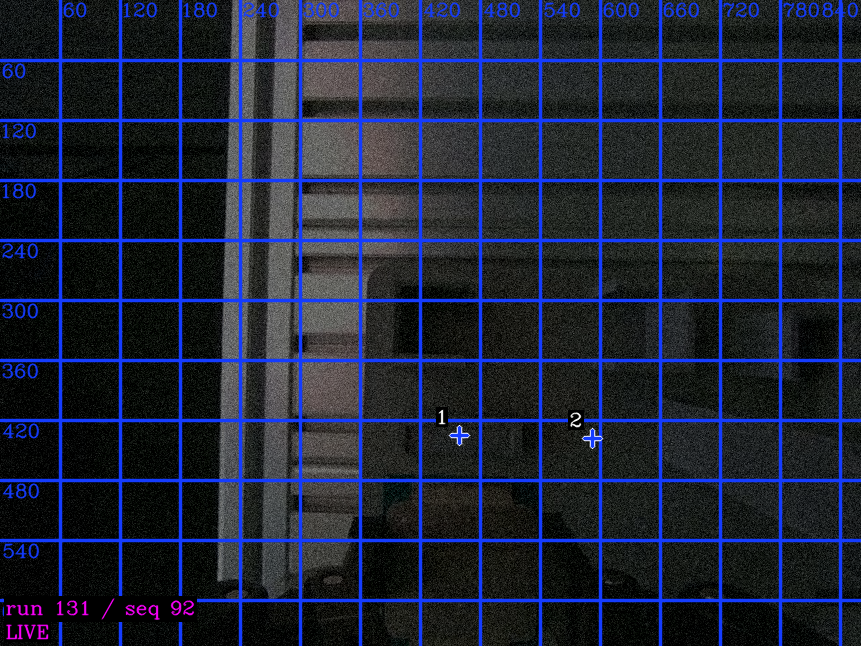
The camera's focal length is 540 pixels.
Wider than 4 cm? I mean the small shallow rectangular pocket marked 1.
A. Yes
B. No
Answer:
B.
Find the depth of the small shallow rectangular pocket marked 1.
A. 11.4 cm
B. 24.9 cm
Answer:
B.
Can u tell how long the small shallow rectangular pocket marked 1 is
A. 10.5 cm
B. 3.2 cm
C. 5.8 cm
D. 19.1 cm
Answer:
C.
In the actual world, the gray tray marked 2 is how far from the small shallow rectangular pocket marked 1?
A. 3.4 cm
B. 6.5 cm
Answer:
B.
